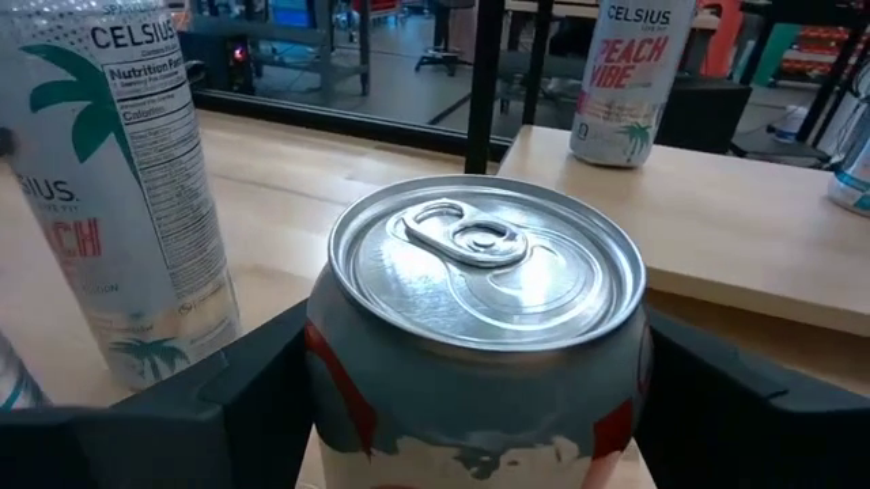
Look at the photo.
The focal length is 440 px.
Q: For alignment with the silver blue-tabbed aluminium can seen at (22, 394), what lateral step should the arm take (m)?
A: left: 0.108 m
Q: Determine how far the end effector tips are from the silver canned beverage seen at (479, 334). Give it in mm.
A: 46 mm
